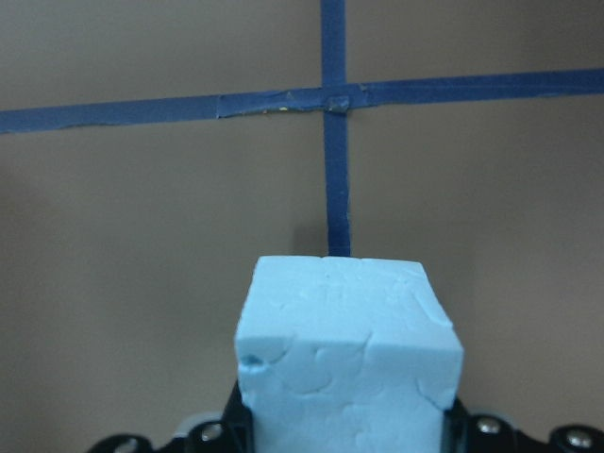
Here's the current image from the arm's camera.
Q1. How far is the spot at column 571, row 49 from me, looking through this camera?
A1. 17.2 cm

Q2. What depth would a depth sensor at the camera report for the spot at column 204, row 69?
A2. 18.4 cm

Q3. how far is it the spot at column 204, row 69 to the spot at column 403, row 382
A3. 14.5 cm

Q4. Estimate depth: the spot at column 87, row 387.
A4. 21.6 cm

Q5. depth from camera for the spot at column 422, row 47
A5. 17.6 cm

